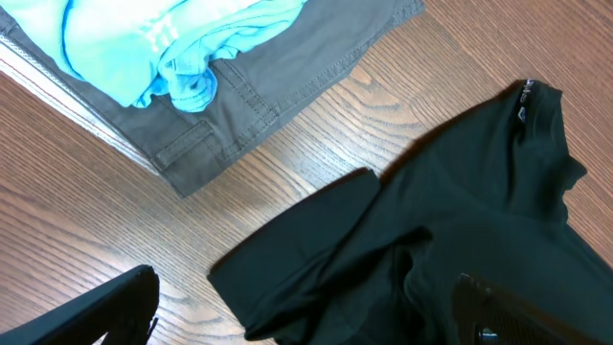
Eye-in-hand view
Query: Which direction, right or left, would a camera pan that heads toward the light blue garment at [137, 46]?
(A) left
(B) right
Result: A
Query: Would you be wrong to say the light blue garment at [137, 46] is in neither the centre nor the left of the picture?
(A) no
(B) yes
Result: B
